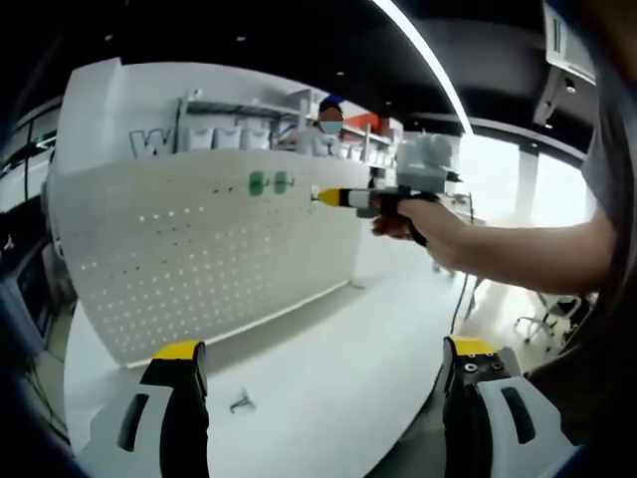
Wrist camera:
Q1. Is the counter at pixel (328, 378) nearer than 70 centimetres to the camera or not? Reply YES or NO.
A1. YES.

